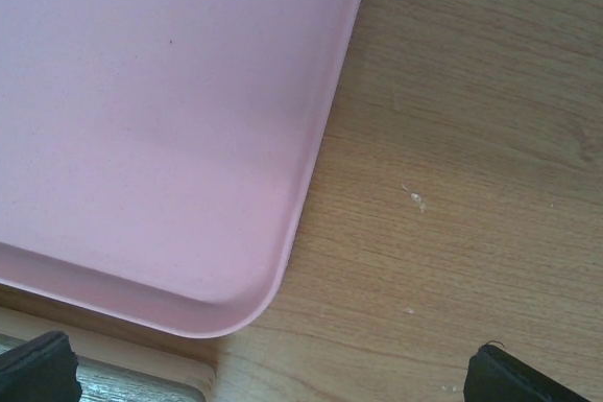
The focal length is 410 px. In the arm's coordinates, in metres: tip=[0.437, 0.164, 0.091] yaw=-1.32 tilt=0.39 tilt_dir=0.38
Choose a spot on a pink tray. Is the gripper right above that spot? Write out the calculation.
Pink tray: pixel (130, 114)
Spot straight below the gripper: (284, 286)
Offset right in the image ≈ -0.064 m
Offset up in the image ≈ 0.071 m
Image right, in the arm's axes = (cos(yaw), sin(yaw)) = (cos(-1.32), sin(-1.32)) = (0.248, -0.969)
Image up, in the arm's axes = (-sin(yaw), cos(yaw)) = (0.969, 0.248)
Move = offset right · image right + offset up · image up = -0.064 · (0.248, -0.969) + 0.071 · (0.969, 0.248) = (0.053, 0.080) m
Target = tip + move = (0.437, 0.164) + (0.053, 0.080) = (0.490, 0.244) m
Distance to move = √(0.053² + 0.080²) = 0.096 m
Lined up (within 0.02 m)? 0.096 ≥ 0.02, so no
